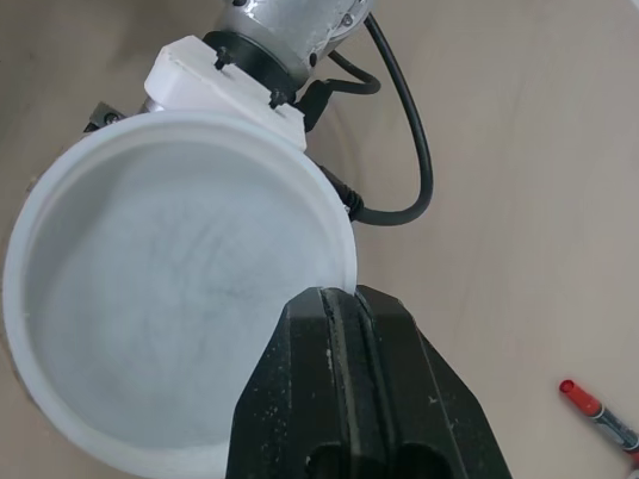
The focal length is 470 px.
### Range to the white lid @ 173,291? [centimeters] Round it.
Somewhere near 11 centimeters.

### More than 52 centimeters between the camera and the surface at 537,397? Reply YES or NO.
NO

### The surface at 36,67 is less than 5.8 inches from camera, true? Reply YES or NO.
NO

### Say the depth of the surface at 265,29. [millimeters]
Estimated at 187 millimeters.

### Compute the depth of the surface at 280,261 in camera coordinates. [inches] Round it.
Approximately 4 inches.

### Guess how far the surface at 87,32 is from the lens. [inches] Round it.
Close to 9 inches.

